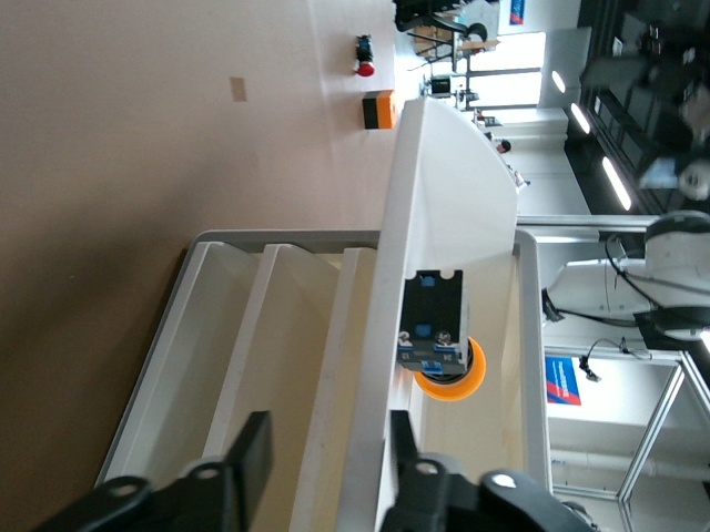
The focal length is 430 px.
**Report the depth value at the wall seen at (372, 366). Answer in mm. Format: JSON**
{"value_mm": 159}

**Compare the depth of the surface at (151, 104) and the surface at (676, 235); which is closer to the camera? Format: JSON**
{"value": "surface at (151, 104)"}

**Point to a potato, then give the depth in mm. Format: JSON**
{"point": null, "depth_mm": null}

